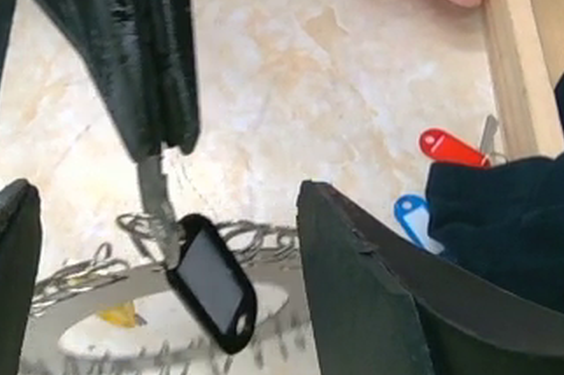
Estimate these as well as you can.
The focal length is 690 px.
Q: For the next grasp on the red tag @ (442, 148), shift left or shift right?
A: Measured against the claw, the red tag @ (442, 148) lies right.
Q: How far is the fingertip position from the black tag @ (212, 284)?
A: Right now, the black tag @ (212, 284) is 31 millimetres from the gripper tips.
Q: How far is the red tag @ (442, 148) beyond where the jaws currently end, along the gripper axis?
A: In the pointing direction, the distance still to close between the jaws and the red tag @ (442, 148) is 187 millimetres.
